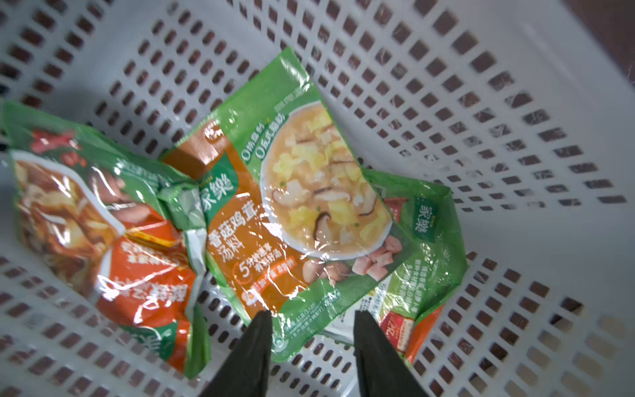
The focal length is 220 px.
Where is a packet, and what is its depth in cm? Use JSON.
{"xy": [111, 221], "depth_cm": 13.5}
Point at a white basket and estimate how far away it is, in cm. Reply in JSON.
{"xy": [532, 332], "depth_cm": 12.4}
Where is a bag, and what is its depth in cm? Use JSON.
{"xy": [415, 290], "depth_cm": 16.8}
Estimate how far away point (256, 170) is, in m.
0.147
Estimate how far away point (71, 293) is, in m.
0.148
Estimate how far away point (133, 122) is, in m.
0.152
